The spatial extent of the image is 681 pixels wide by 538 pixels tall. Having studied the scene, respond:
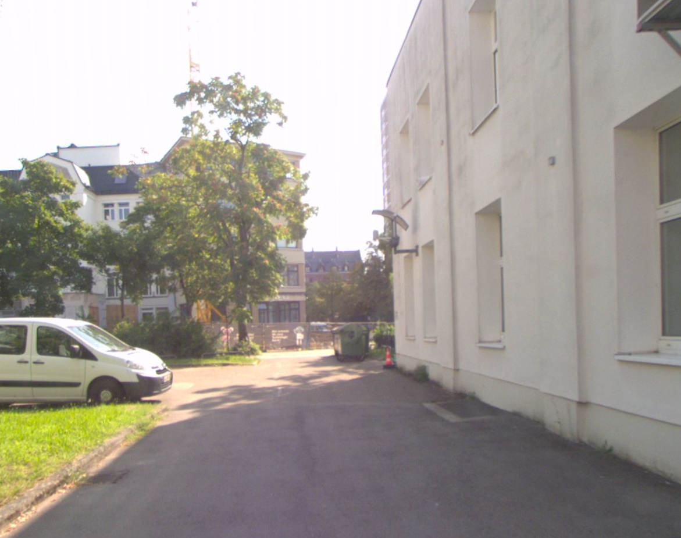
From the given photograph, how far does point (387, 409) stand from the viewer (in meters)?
8.86

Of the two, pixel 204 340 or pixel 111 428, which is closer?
pixel 111 428

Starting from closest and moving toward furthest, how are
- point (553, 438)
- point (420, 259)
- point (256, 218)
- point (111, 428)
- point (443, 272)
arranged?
point (553, 438) < point (111, 428) < point (443, 272) < point (420, 259) < point (256, 218)

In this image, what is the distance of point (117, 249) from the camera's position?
965 inches

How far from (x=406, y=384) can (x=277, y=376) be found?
5.64 m

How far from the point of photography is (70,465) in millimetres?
5720

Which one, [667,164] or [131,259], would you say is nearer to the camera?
[667,164]

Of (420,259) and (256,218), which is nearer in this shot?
(420,259)

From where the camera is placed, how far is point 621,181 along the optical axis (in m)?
5.58

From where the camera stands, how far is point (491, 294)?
939 centimetres

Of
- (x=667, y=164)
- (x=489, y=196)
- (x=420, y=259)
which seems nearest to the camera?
(x=667, y=164)

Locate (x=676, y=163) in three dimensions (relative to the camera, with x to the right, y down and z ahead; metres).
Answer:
(3.26, -0.97, 5.72)

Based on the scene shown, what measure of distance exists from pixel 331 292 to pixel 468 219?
69931 millimetres

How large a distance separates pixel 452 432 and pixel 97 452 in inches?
183

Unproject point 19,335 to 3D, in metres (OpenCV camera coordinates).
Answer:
(-7.21, 1.50, 11.15)

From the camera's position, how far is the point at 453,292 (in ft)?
34.5

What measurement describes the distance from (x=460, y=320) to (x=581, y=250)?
14.7ft

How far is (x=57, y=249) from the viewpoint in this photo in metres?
26.9

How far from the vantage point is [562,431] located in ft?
21.0

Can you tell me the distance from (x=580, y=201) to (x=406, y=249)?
7616 millimetres

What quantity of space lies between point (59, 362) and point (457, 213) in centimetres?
818

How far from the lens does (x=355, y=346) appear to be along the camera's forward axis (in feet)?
65.3

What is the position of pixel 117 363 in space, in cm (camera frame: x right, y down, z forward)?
(-434, 182, 975)
